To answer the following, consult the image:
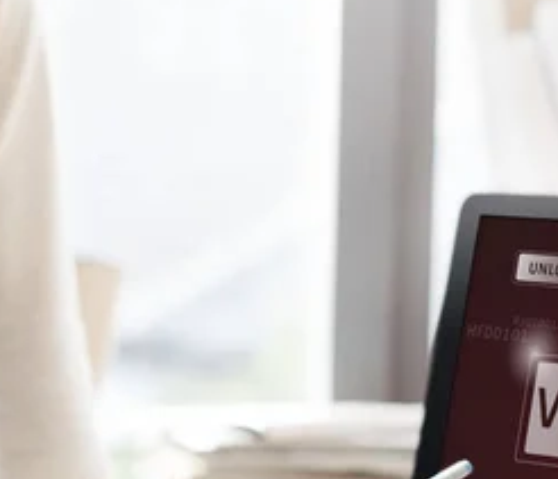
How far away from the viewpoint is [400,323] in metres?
2.23

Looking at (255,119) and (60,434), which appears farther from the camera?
(255,119)

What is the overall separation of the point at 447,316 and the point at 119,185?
38.1 inches

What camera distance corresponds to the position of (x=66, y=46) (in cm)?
234

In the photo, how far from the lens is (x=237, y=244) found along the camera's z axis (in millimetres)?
2348

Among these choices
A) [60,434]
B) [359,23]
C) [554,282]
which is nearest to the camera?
[554,282]

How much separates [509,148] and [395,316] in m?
0.36

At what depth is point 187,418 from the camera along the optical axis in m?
2.08

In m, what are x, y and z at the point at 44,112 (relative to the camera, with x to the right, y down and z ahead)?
(-0.24, -0.13, 1.91)

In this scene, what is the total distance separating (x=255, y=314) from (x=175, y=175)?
0.66ft

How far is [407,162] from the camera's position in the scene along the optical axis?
2218mm

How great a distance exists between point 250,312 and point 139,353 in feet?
0.50

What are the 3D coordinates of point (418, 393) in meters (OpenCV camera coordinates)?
(0.17, 0.18, 2.23)

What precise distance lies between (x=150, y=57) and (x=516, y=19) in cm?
58

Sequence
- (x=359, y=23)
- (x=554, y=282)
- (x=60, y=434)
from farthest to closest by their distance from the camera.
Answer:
(x=359, y=23) → (x=60, y=434) → (x=554, y=282)

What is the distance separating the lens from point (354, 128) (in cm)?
222

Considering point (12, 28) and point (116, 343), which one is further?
point (116, 343)

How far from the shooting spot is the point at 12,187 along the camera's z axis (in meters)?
1.87

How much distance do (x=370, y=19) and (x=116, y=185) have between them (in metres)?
0.40

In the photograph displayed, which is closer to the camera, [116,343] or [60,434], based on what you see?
[60,434]

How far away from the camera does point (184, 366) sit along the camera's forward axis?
239 centimetres

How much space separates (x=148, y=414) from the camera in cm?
228

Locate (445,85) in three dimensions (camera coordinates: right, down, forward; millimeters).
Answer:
(199, -184, 2234)
